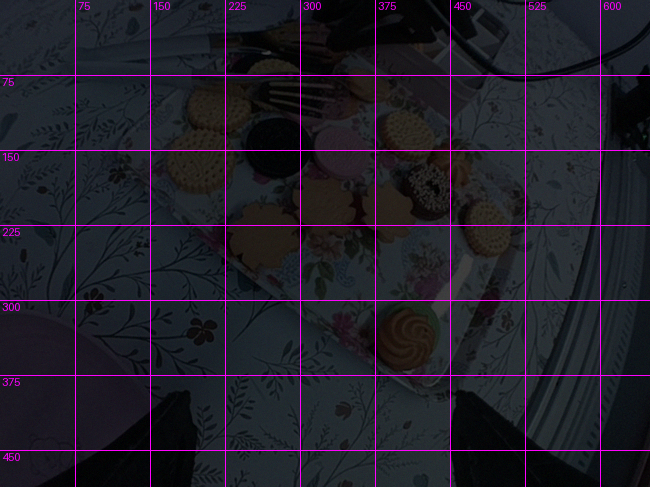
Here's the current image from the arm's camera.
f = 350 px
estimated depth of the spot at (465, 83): 273 millimetres
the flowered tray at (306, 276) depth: 226 millimetres
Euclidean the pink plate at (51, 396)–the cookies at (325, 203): 224 millimetres
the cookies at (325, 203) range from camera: 228 millimetres
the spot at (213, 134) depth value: 226 millimetres
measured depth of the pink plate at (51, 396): 157 millimetres
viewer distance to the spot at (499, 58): 377 millimetres
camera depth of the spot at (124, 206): 211 millimetres
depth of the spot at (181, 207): 218 millimetres
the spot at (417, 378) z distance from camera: 223 millimetres
